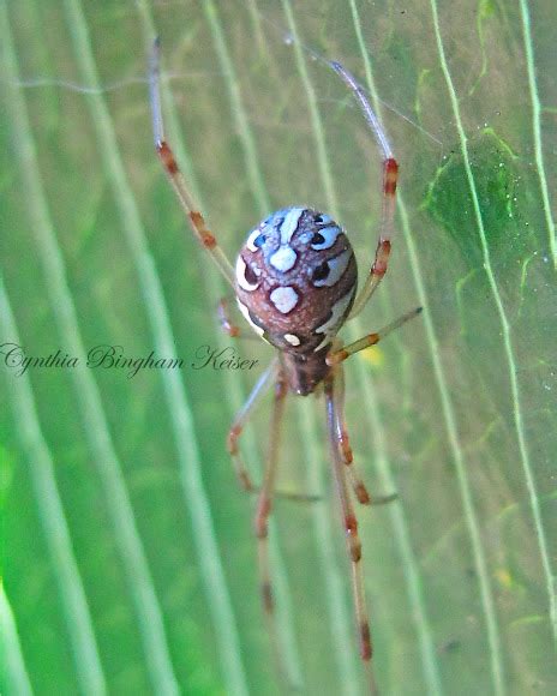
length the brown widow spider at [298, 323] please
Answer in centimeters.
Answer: 2.9cm.
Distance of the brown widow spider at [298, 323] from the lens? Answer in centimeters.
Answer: 6.5cm.
